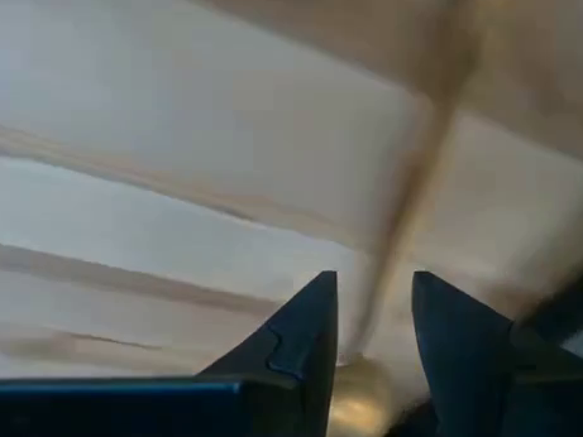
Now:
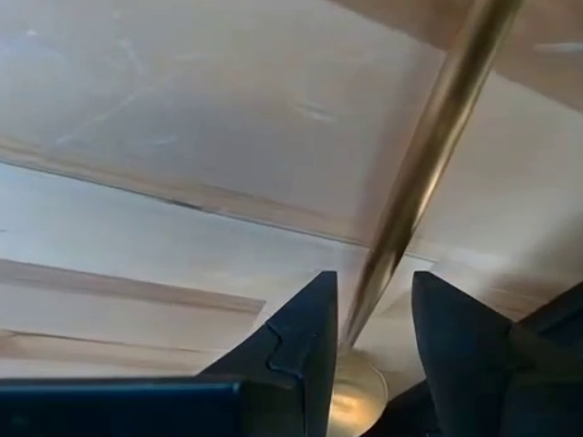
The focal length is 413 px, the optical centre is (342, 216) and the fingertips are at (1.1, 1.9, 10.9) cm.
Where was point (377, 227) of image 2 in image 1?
[380, 239]
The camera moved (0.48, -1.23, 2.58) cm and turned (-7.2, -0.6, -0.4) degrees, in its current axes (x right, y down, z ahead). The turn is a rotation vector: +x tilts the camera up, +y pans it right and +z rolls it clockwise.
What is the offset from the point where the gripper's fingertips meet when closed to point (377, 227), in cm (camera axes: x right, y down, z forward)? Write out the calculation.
Same point in image 1: (380, 239)
Lens distortion: small
With the camera's turn undone = (380, 239) rotated by (7.2, 0.6, 0.4) degrees = (384, 187)
Disparity in y = 187 - 227 = -40 px
Pixels from centre = 187 - 216 = -29 px
Depth = (focal length * move down - pixels from centre * move ahead) / disparity = (413 * (-1.23) - (-29) * 2.58) / (-40) = (-507.99 - (-74.82)) / (-40) = -433.17 / (-40) = 10.8 cm
Right of the camera = (x - centre x) * depth / focal length = (377 - 342) * 10.8 / 413 = 0.9 cm
Down from the camera = (y - centre y) * depth / focal length = (227 - 216) * 10.8 / 413 = 0.3 cm
From the fingertips = (right, down, depth) - fingertips = (0.9, 0.3, 10.8) - (1.1, 1.9, 10.9) = (-0.2, -1.6, -0.1) cm
Would the fingertips close on that exact spot? maybe
